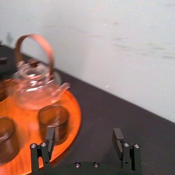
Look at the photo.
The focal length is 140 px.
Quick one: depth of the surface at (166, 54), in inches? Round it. 15 in
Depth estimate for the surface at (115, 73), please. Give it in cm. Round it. 48 cm
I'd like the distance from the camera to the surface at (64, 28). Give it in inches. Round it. 21 in
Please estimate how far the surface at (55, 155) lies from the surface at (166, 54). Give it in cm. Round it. 35 cm
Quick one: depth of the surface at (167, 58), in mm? 377 mm
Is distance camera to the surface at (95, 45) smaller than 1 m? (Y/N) Y
